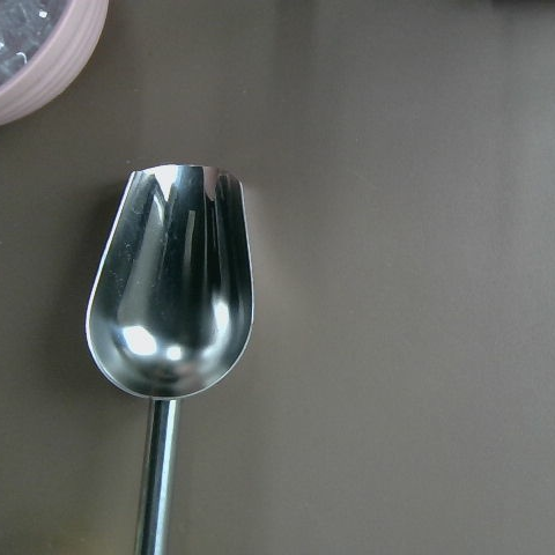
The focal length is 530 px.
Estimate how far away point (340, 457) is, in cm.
35.9
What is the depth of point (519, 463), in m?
0.359
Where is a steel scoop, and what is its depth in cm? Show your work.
Location: (171, 295)
Edges: (86, 335), (224, 375)
Span in pixels = sqrt((224 - 86)^2 + (375 - 335)^2) = 144 px
Actual span ≈ 8.5 cm
Depth = focal length * actual span / span in pixels = 530 * 8.5 / 144 = 31.3 cm
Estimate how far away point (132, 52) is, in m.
0.355
